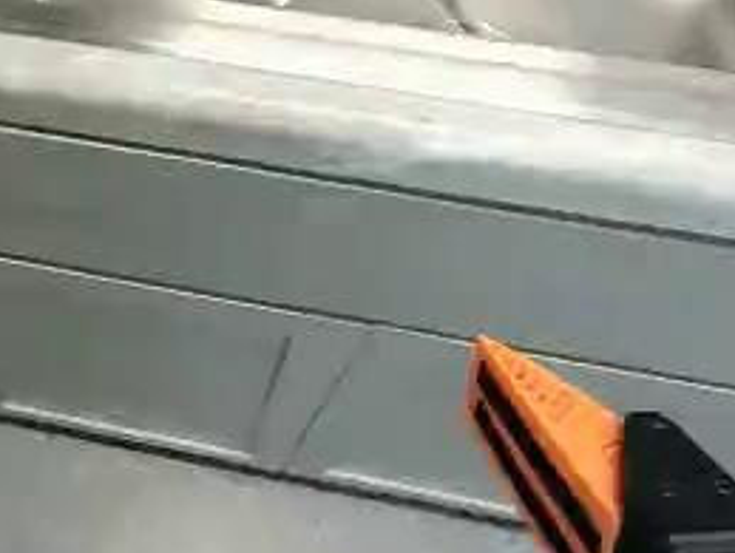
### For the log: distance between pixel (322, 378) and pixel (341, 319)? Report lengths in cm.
13.2 cm

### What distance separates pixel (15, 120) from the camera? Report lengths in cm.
28.9 cm

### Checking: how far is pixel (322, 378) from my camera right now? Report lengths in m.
0.591 m

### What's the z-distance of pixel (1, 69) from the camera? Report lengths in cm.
27.4 cm

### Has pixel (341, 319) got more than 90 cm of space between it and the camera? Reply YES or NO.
NO

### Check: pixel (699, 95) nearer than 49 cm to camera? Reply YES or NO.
YES

